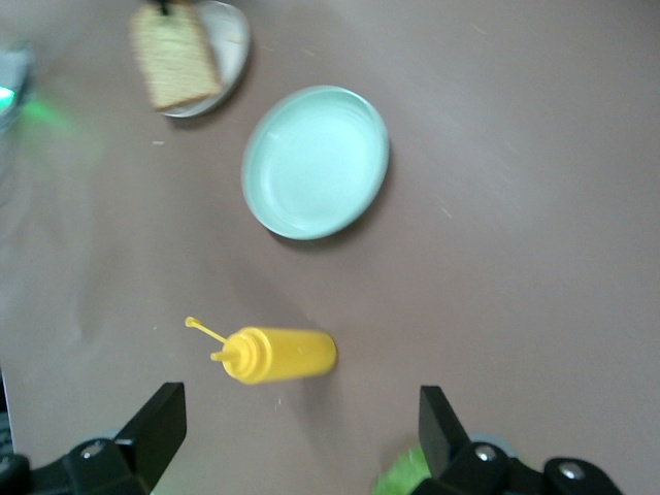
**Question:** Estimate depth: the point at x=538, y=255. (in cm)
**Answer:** About 38.8 centimetres from the camera.

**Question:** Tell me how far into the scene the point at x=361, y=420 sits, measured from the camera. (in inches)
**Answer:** 17.0 inches.

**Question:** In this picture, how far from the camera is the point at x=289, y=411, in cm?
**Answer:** Around 47.1 centimetres.

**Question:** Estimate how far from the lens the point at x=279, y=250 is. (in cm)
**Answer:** Approximately 52.2 centimetres.

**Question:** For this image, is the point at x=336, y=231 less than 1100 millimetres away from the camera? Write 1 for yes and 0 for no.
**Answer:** 1

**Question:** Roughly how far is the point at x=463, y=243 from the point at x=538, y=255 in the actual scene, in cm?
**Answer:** 7.3 centimetres or so.

